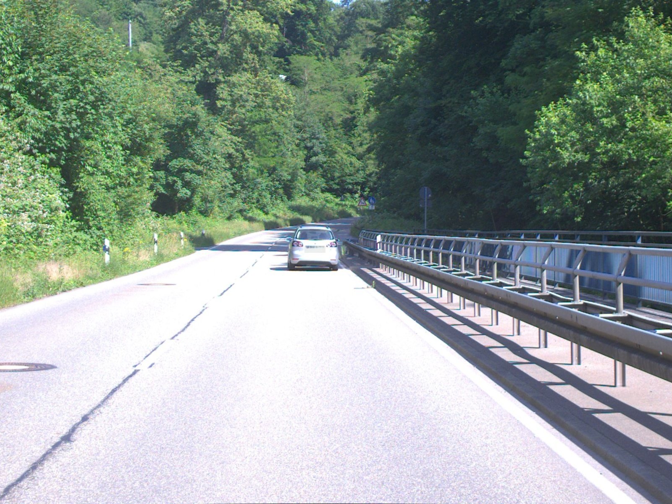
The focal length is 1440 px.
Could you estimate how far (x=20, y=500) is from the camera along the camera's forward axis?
8083 mm

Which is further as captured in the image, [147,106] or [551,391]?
[147,106]

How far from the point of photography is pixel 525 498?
8.26 metres

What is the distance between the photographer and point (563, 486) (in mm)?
8645

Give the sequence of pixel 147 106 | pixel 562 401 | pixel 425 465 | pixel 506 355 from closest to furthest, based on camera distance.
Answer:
pixel 425 465 < pixel 562 401 < pixel 506 355 < pixel 147 106

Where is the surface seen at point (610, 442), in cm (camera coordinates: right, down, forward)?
(187, 129, 983)

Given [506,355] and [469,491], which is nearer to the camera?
[469,491]

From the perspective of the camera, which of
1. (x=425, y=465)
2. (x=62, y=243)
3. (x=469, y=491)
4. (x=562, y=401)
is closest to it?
(x=469, y=491)

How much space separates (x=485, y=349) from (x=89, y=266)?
2293 cm

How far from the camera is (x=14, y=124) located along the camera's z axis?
3790 centimetres

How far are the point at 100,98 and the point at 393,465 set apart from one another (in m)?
36.2

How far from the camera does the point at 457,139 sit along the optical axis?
7419 cm

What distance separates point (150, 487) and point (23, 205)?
2773 centimetres

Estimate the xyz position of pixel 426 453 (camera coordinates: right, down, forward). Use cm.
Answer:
(62, 137, 985)

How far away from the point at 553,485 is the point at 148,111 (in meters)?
47.8

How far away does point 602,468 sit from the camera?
9.29 meters

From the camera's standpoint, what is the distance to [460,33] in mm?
74653

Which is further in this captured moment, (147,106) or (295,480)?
(147,106)

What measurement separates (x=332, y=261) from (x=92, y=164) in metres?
8.72

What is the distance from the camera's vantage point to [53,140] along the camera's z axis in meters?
42.7

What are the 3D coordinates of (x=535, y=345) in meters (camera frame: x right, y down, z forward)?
(2.41, 1.12, 17.45)

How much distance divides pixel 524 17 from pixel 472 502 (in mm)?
55685

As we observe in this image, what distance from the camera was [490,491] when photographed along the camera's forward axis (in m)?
8.49
